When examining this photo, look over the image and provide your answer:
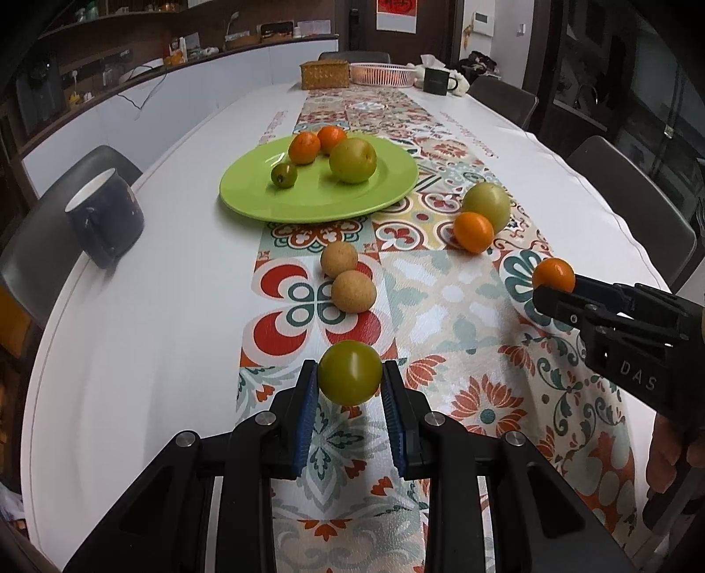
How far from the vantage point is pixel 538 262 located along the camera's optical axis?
0.213 meters

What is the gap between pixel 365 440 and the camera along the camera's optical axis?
134 mm

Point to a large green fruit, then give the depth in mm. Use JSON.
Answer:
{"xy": [487, 204], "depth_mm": 207}

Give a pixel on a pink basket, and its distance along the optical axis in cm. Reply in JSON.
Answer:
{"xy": [382, 73], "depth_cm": 67.9}

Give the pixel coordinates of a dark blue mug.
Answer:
(108,216)

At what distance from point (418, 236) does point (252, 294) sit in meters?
0.147

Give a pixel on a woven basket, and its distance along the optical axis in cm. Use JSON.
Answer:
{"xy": [325, 74], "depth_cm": 65.1}

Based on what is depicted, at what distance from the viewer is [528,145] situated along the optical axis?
1.446ft

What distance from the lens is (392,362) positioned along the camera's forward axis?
0.112m

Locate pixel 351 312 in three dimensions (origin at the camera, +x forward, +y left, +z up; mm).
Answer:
(182, -2, -9)

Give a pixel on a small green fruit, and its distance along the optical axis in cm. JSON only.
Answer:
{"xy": [283, 174], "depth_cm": 25.2}

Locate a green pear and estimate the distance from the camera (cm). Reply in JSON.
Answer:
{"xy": [352, 159], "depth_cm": 23.8}

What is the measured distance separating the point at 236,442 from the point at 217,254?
19.6 centimetres

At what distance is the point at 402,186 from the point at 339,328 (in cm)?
15.6

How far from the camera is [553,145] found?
1414 millimetres

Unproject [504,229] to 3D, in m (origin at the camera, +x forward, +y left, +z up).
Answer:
(0.240, -0.159, 0.072)

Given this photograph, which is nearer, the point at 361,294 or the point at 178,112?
the point at 361,294

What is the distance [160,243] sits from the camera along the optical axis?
234mm

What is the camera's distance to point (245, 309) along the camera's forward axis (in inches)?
7.27

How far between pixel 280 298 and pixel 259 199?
0.121m

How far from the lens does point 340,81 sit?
2.227 feet

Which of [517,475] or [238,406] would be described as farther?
[238,406]

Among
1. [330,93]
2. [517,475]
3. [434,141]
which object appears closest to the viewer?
[517,475]
